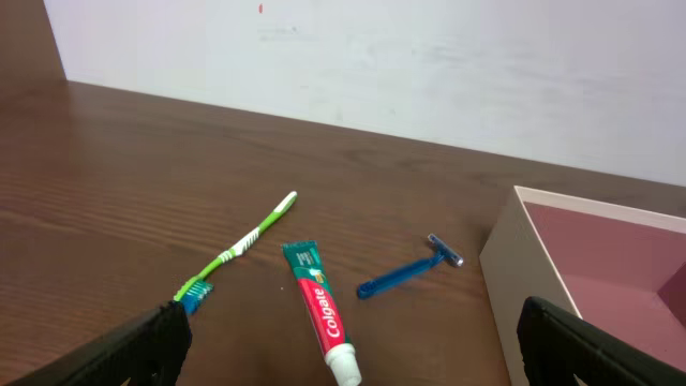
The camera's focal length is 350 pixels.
Input: gripper has to go right for the green toothbrush?
Output: no
Input: The blue plastic razor on the left side of the tool?
Output: no
Input: How far across, left or right, is the red-and-green toothpaste tube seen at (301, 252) from the jaws (centimeters)? Round it.
Output: left: 4 centimeters
Input: Along the gripper's pointing direction, would the red-and-green toothpaste tube lie beyond a 50 centimeters advance?
Output: no
Input: how far forward must the claw go to be level with the green toothbrush
[centimeters] Round it.
Output: 15 centimeters
Input: How far forward must the end effector still travel before its fingertips come level with the blue plastic razor (centimeters)? Round it.
Output: 18 centimeters
